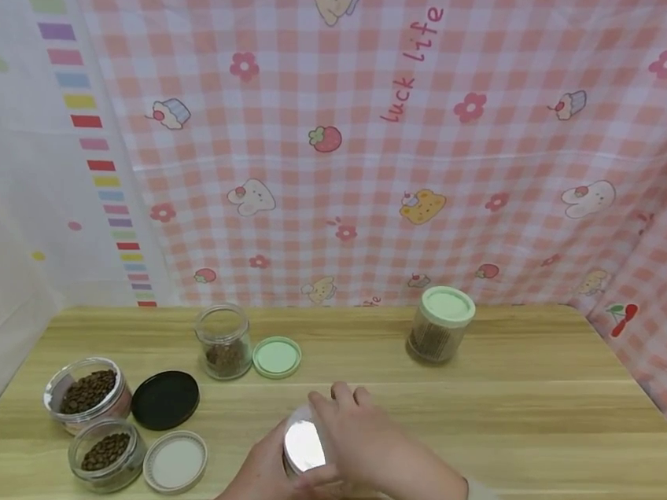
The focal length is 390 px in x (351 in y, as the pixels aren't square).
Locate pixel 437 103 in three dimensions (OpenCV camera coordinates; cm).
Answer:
(12.8, -20.2, 49.8)

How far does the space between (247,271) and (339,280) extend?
0.168 m

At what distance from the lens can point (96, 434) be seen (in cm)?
51.3

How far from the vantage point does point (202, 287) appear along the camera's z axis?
0.709 meters

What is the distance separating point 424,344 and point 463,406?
0.375 ft

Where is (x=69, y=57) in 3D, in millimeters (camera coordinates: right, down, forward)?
(-297, -241, 421)

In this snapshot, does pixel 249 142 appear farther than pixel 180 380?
No

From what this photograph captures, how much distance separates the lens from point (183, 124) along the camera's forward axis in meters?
0.483

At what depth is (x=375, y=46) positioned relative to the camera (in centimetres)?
45.3

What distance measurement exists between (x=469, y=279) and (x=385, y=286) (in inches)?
6.08

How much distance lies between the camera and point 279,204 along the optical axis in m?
0.592

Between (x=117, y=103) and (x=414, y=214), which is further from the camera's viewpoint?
(x=414, y=214)

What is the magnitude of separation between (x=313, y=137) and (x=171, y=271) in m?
0.361

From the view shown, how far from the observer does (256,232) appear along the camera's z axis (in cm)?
63.2

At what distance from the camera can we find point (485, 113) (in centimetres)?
51.1

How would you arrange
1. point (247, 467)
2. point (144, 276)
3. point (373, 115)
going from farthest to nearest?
1. point (144, 276)
2. point (373, 115)
3. point (247, 467)

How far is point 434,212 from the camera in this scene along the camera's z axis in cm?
61.3

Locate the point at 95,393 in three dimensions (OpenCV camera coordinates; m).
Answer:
(-0.349, 0.234, 0.554)

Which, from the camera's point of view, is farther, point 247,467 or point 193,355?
point 193,355

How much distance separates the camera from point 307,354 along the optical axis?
2.177 ft

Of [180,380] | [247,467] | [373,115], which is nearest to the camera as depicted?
[247,467]

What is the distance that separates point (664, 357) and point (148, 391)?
78.4 cm

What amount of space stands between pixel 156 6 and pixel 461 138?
1.294ft
